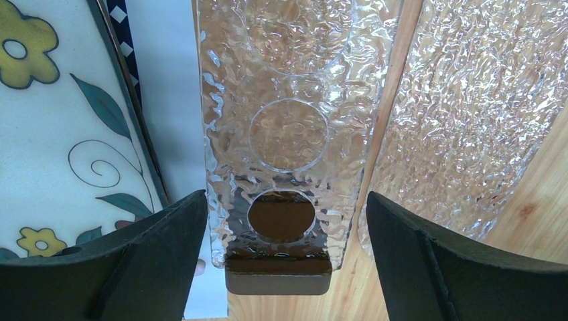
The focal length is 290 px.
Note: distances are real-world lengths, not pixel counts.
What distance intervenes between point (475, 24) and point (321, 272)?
0.560 feet

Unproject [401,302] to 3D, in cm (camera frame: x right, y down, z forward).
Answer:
(4.0, 5.0, 10.3)

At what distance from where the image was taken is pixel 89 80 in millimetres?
160

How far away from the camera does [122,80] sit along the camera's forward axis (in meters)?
0.156

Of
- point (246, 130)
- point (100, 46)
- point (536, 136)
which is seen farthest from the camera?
point (536, 136)

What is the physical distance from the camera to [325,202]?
5.54 inches

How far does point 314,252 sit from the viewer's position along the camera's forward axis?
0.499 ft

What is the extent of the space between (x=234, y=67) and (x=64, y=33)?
106mm

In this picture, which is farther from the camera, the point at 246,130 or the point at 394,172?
the point at 394,172

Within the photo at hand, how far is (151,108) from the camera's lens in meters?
0.184

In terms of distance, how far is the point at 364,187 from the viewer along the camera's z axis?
0.740 ft

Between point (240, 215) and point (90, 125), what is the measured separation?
0.114 meters

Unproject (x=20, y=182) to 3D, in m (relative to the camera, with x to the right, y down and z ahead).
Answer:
(-0.181, 0.013, 0.193)

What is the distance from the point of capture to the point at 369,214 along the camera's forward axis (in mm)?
145

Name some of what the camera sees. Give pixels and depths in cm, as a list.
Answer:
- tray [287,134]: 12.4 cm

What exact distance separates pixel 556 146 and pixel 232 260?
0.250 metres

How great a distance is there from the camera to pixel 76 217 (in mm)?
208

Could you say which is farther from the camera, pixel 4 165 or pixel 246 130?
pixel 4 165
